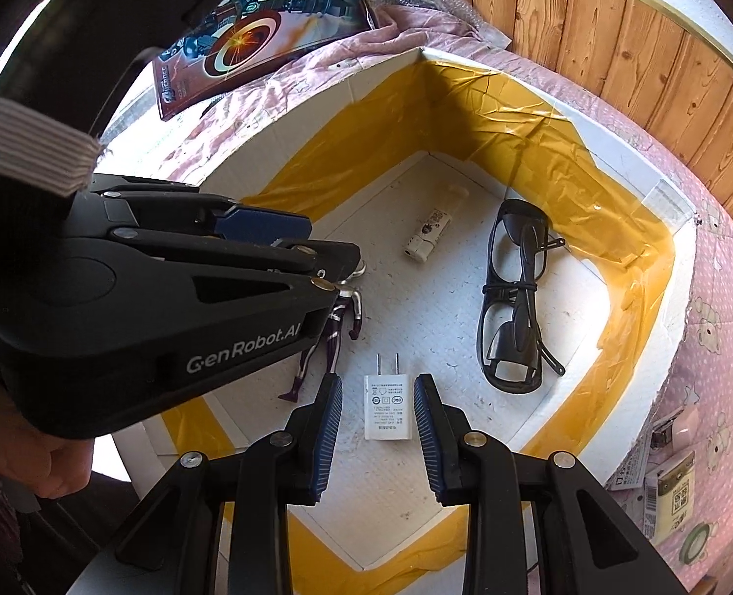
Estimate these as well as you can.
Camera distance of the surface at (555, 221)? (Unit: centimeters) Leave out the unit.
20.4
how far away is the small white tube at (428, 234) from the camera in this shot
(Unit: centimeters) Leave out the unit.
23.1
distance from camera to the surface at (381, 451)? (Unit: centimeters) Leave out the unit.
18.7
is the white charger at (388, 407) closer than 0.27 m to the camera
Yes
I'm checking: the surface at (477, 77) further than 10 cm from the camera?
Yes
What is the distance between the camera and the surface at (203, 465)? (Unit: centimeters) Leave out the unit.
6.5
